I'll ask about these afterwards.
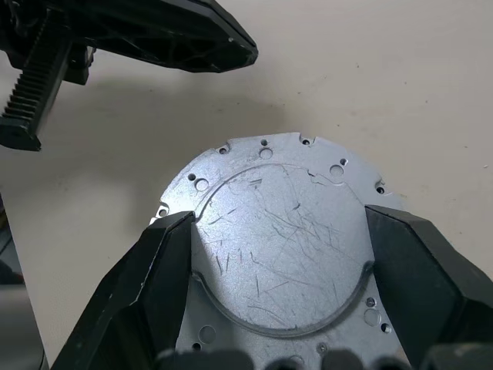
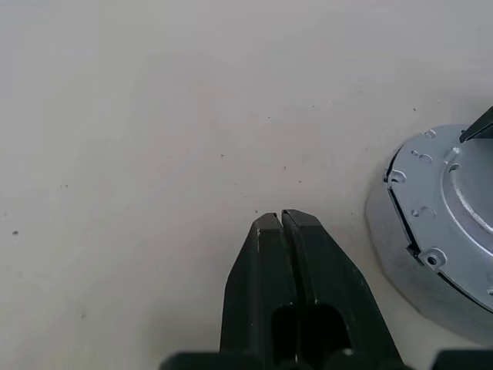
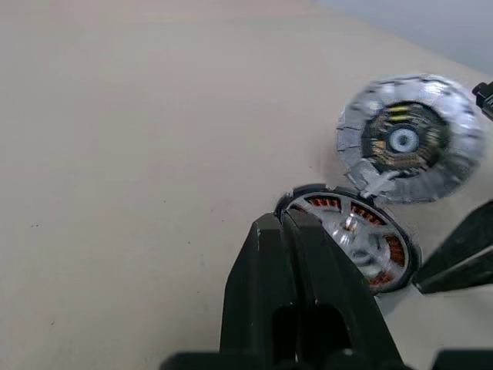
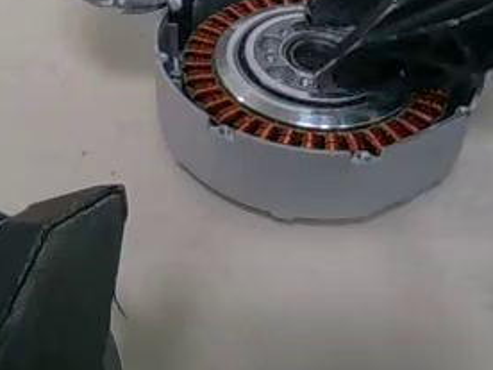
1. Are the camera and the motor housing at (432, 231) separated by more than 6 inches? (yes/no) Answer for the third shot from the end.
no
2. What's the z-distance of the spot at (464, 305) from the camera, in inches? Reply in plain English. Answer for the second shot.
Maybe 4.0 inches.
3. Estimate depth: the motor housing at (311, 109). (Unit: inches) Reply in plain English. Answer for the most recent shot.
The depth is 6.7 inches.
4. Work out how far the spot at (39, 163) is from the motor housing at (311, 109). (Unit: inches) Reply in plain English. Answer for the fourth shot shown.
2.6 inches or so.
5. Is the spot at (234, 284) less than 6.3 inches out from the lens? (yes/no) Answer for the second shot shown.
yes
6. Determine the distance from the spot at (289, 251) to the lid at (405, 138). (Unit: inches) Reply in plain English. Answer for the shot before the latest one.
They're about 5.1 inches apart.
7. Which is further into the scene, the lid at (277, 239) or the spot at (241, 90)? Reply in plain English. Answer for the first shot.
The spot at (241, 90) is the more distant one.
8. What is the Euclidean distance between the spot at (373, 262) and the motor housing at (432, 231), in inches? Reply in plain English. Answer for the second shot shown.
Close to 1.1 inches.
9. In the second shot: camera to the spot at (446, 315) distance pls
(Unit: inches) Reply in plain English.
4.3 inches or so.
